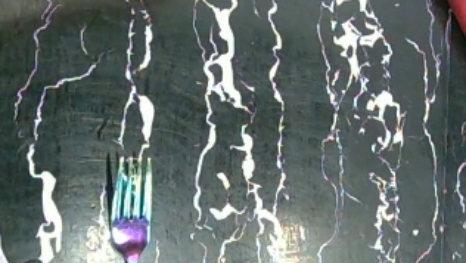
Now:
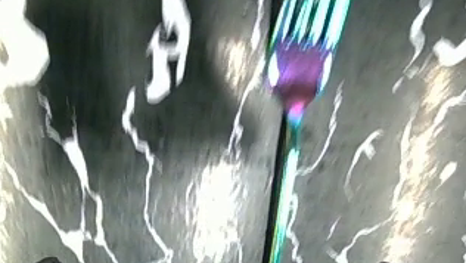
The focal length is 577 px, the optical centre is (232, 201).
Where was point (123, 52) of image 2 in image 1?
[22, 239]
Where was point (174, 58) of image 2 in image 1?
[54, 238]
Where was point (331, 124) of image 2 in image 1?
out of view
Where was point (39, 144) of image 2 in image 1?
out of view
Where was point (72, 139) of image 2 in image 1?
out of view
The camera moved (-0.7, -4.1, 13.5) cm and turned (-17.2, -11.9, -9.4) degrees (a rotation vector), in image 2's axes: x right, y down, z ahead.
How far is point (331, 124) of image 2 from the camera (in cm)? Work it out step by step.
Same point in image 1: out of view, so can't triangulate
Estimated depth ~ 21.7 cm
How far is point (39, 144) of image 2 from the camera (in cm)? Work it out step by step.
Same point in image 1: out of view, so can't triangulate
Estimated depth ~ 19.7 cm
